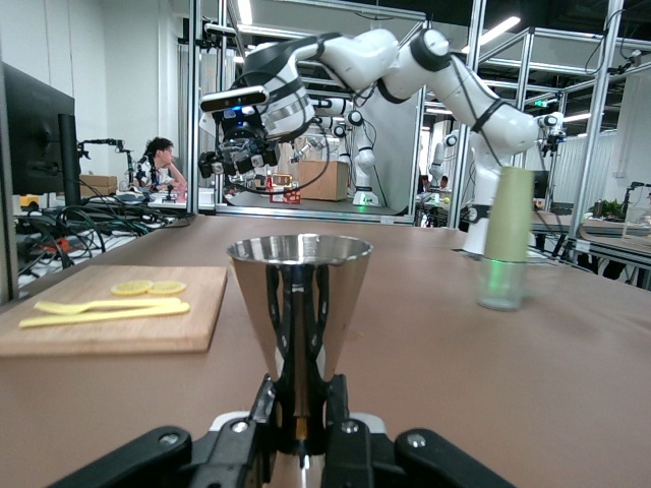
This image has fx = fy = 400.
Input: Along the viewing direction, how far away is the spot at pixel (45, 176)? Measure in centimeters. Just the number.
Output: 111.8
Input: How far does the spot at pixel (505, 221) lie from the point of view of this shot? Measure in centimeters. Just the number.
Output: 63.0
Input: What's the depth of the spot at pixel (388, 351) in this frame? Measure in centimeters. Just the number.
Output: 46.5
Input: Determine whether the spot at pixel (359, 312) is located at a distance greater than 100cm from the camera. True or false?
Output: false
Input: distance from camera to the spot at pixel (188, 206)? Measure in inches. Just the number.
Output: 65.9
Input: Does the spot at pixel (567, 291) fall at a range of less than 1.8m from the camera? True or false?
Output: true
